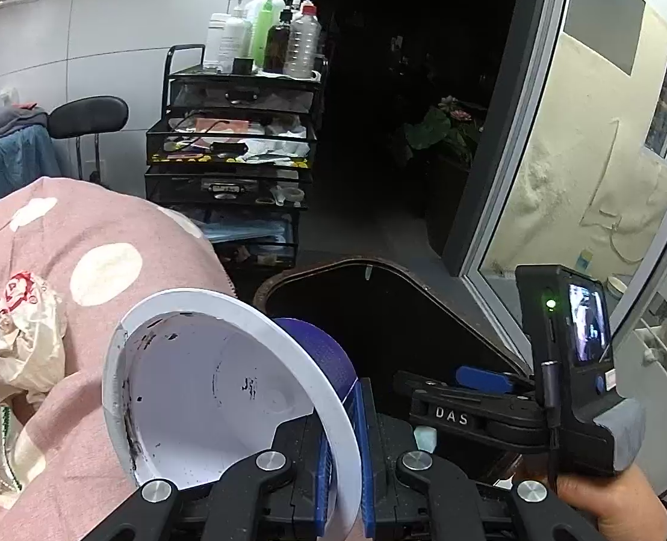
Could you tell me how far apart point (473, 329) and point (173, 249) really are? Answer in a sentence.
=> That's roughly 0.322 meters.
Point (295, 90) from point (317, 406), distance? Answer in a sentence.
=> That's roughly 0.791 meters.
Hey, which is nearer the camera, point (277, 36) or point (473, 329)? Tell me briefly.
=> Point (473, 329), by the look of it.
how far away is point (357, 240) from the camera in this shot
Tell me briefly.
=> Around 1.951 meters.
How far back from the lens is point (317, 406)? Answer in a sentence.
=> It's 0.083 meters away.
